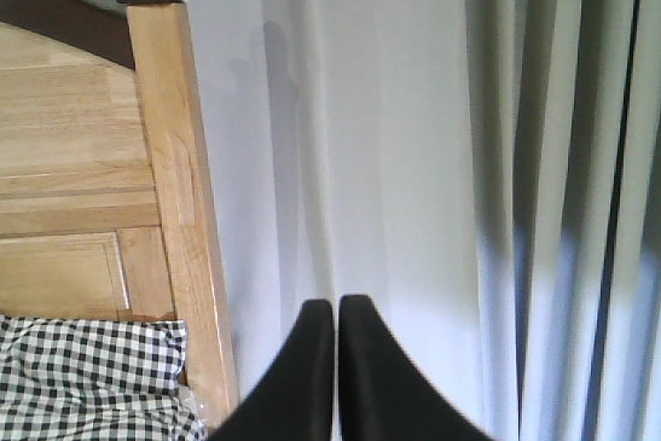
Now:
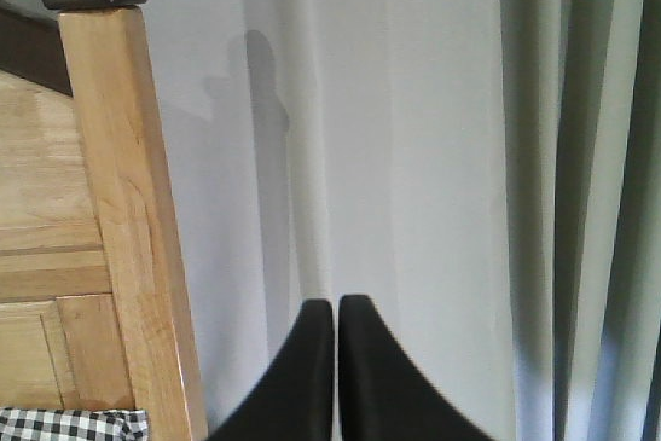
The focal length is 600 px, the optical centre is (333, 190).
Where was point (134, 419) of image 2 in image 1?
[176, 327]
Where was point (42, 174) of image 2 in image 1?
[109, 130]
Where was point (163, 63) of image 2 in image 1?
[198, 47]
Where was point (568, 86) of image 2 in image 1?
[524, 68]
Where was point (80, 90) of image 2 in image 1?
[141, 65]
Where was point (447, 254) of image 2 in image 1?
[424, 202]
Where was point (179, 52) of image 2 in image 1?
[210, 38]
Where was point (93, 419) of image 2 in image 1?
[143, 327]
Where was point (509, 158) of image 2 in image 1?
[475, 126]
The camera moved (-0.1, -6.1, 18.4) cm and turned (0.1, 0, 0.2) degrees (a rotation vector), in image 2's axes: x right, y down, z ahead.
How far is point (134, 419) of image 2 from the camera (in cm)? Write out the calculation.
In image 1: (176, 327)
Lens distortion: small
Corrected for the turn = (176, 327) rotated by (-0.1, 0, -0.2) degrees = (176, 329)
Disparity in y = 329 - 419 = -90 px
Pixels from centre = 329 - 190 = 139 px
Depth = (focal length * move down - pixels from centre * move ahead) / disparity = (600 * (-6.1) - 139 * 18.4) / (-90) = (-3660 - 2557.6) / (-90) = -6217.6 / (-90) = 69.1 cm
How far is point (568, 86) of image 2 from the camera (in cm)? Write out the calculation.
In image 1: (524, 68)
Lens distortion: small
Corrected for the turn = (524, 68) rotated by (-0.1, 0, -0.2) degrees = (524, 68)
Disparity in x = 524 - 568 = -44 px
Pixels from centre = 524 - 333 = 191 px
Depth = (focal length * move right - pixels from centre * move ahead) / disparity = (600 * (-0.1) - 191 * 18.4) / (-44) = (-60 - 3514.4) / (-44) = -3574.4 / (-44) = 81.2 cm
